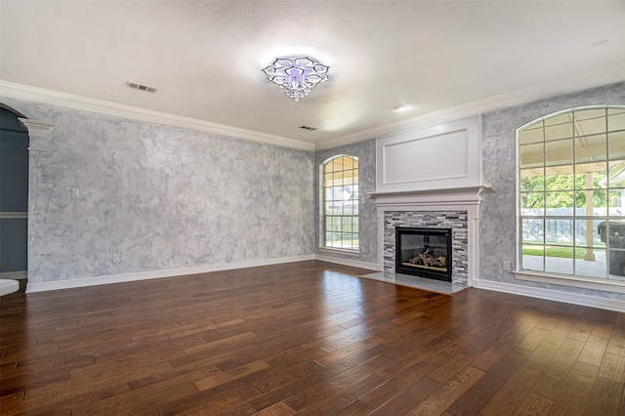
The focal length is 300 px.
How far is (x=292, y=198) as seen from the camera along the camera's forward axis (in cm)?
730

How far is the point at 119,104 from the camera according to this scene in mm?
4922

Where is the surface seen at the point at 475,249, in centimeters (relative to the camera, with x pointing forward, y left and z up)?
(479, -257, -66)

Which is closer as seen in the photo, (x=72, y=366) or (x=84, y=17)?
(x=72, y=366)

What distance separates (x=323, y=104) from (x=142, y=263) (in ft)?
13.4

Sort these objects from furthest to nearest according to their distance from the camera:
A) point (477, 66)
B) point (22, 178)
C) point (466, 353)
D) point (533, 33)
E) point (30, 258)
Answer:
point (22, 178), point (30, 258), point (477, 66), point (533, 33), point (466, 353)

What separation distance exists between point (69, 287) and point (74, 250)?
1.84 ft

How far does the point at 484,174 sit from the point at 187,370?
187 inches

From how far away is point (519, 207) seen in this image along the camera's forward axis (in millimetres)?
4438

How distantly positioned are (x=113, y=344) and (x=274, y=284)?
98.4 inches

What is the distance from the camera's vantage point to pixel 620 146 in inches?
148

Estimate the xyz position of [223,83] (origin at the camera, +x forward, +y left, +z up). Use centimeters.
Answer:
(405, 120, 167)

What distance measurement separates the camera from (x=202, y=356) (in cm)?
242

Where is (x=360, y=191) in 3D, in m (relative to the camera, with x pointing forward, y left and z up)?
(6.66, -1.07, 0.36)

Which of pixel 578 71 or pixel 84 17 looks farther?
pixel 578 71

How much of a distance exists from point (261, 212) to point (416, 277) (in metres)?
3.48

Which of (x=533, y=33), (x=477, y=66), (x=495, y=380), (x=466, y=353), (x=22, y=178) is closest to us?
(x=495, y=380)

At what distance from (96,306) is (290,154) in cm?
486

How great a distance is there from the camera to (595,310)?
3639mm

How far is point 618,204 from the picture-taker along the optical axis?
12.3 feet

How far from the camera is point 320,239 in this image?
7.60 m

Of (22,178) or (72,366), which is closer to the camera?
(72,366)

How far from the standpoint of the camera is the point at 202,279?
5250 millimetres
